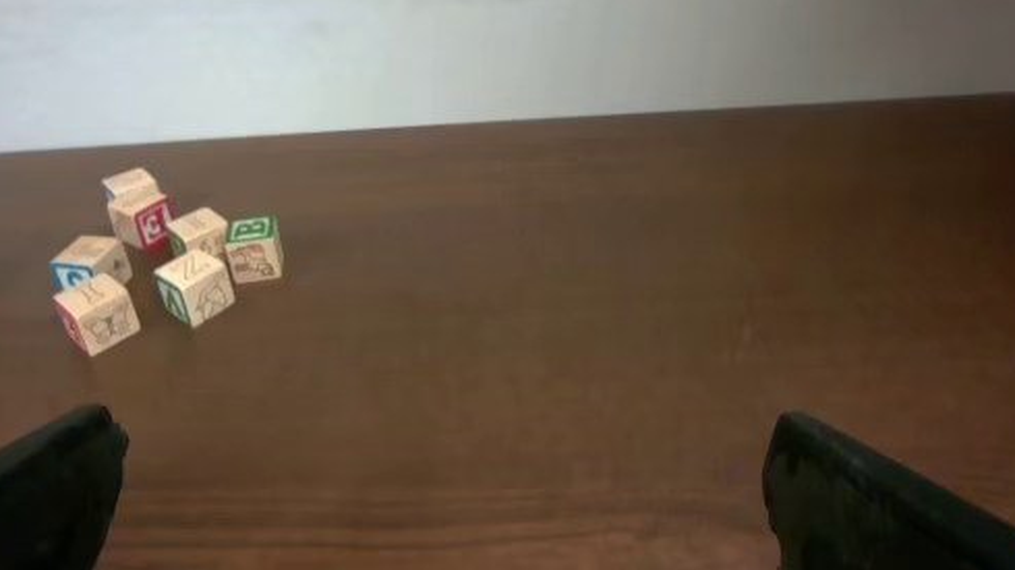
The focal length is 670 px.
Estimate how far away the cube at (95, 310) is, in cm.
37.6
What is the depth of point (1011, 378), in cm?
32.5
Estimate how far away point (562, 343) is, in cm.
36.5
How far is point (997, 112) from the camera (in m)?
0.602
